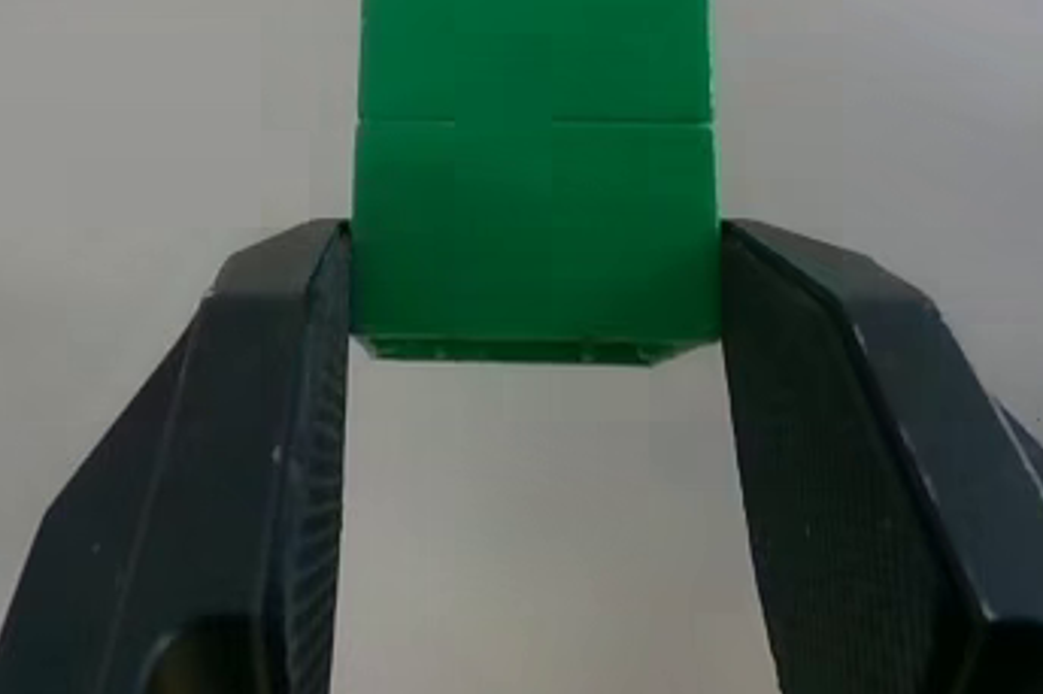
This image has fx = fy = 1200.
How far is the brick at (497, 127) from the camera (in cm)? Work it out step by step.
True size ≈ 2.9 cm
Endpoints: (359, 127), (714, 127)
Size in pixels = 714 - 359 = 355 px
Depth = focal length · true size / size in pixels = 1200 · 2.9 / 355 = 9.8 cm
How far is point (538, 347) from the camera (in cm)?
9.6
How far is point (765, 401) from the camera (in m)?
0.085
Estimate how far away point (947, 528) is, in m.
0.061
